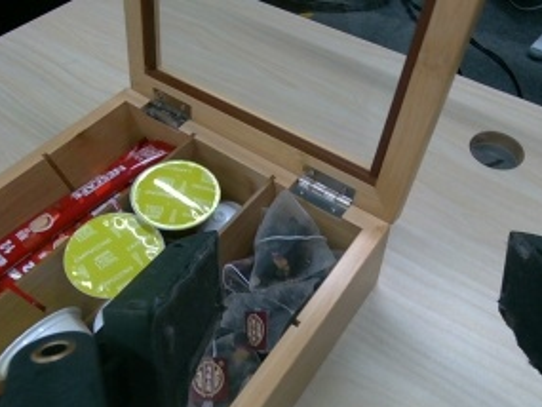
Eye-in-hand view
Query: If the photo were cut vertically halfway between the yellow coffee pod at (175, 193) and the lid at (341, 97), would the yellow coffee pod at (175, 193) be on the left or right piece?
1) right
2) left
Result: 2)
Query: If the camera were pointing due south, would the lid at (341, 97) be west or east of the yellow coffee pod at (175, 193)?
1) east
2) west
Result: 2)
